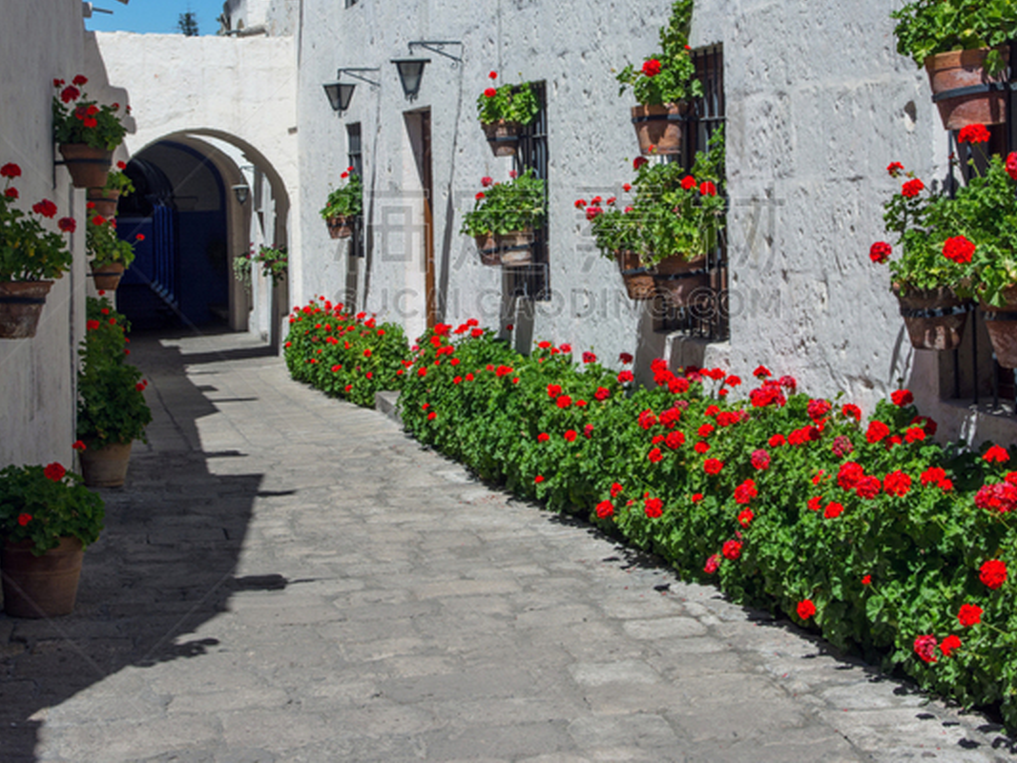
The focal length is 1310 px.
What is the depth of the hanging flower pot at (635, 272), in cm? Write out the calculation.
Endpoints: (628, 250), (643, 300)
Actual size ≈ 26.5 cm
Size in the image = √((643 − 628)² + (300 − 250)²) = 52 px
Distance = focal length × actual size ÷ size in the image = 1310 × 26.5 ÷ 52 = 667.6 cm
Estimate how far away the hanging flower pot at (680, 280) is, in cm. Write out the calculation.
Endpoints: (652, 276), (706, 276)
Actual size ≈ 27.7 cm
Size in the image = 706 − 652 = 54 px
Distance = focal length × actual size ÷ size in the image = 1310 × 27.7 ÷ 54 = 672.0 cm
